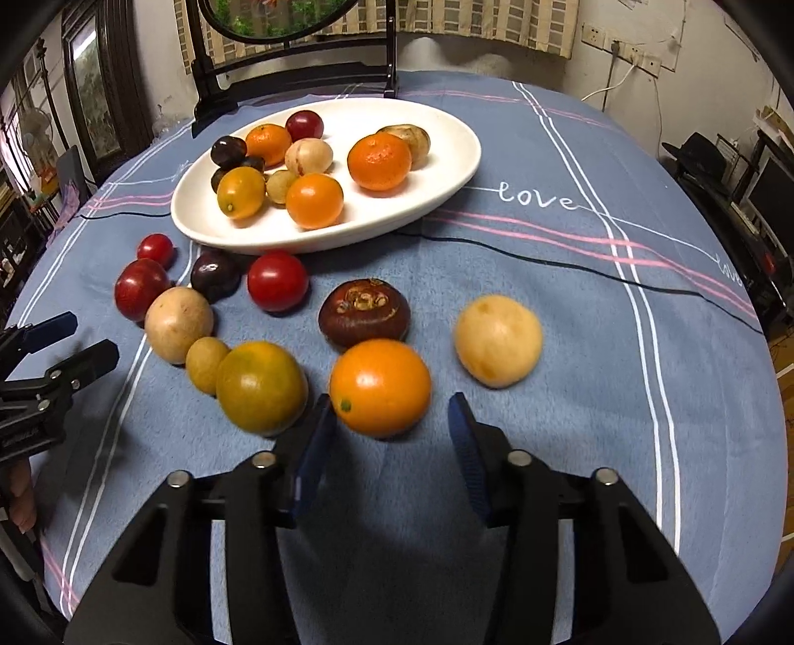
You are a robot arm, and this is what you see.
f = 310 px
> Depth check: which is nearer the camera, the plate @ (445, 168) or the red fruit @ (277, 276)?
the red fruit
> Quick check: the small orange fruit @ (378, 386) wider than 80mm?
no
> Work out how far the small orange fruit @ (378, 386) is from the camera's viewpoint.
100mm
